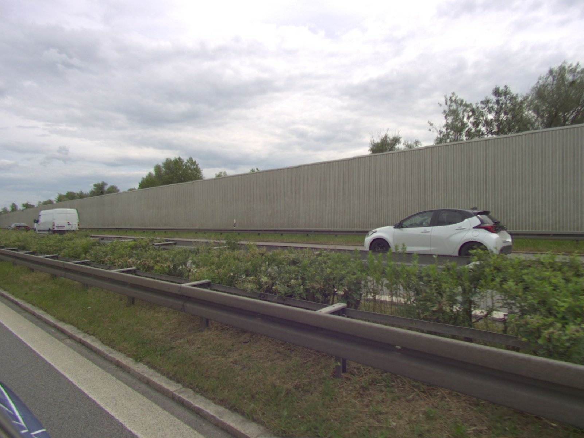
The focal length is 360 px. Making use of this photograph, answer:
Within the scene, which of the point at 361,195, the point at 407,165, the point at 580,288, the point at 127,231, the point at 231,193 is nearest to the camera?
the point at 580,288

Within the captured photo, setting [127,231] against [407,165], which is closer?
[407,165]

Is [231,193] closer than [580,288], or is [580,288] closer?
[580,288]

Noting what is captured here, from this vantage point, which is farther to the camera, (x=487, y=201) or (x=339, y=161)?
(x=339, y=161)

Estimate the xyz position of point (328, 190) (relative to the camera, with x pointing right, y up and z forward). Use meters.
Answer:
(2.10, 1.60, 21.04)

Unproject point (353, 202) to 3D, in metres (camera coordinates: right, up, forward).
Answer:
(3.36, 0.87, 19.85)

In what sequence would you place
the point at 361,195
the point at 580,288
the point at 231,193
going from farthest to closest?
1. the point at 231,193
2. the point at 361,195
3. the point at 580,288

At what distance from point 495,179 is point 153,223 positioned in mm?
30400

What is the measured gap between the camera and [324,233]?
62.4 ft

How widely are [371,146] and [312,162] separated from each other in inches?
1191

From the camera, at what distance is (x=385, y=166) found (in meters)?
18.5

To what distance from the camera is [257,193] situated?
2513 centimetres

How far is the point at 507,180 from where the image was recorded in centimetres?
1477

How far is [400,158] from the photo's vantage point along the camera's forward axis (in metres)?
17.9

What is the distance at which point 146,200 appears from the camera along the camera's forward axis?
3670 cm

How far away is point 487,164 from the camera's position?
50.2ft

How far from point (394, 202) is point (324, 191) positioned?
4.50 meters

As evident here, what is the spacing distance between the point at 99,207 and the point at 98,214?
3.33ft

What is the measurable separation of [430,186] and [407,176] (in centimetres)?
124

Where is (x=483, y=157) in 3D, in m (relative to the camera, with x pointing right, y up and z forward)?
(8.17, 2.55, 15.37)

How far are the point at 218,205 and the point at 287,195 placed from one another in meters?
7.36

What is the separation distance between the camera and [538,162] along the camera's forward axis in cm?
1406

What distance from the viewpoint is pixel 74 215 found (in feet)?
98.8
